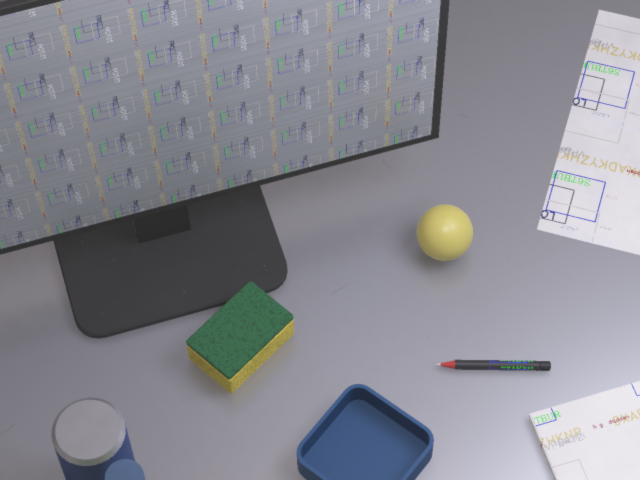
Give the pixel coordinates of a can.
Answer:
(90, 438)

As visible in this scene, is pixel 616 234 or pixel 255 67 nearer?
pixel 255 67

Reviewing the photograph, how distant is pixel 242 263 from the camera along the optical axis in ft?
5.743

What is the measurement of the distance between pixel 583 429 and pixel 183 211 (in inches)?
17.69

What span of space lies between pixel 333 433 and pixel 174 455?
15.3cm

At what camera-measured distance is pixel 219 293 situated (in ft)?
5.686

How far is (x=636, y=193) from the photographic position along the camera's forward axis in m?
1.798

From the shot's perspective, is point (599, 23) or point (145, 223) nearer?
point (145, 223)

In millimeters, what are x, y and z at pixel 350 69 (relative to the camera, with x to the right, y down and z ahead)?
(28, -158, 1603)

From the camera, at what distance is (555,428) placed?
1653mm

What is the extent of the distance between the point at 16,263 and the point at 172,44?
0.381 m

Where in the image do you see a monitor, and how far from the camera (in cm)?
[193, 134], 161.4 cm

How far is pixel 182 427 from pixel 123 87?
0.350 meters

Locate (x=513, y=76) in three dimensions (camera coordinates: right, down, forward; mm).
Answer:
(210, -177, 1877)

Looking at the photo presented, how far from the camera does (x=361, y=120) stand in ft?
5.511

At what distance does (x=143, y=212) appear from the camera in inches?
66.95

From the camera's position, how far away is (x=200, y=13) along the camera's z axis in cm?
146.9

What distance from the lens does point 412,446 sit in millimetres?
1653
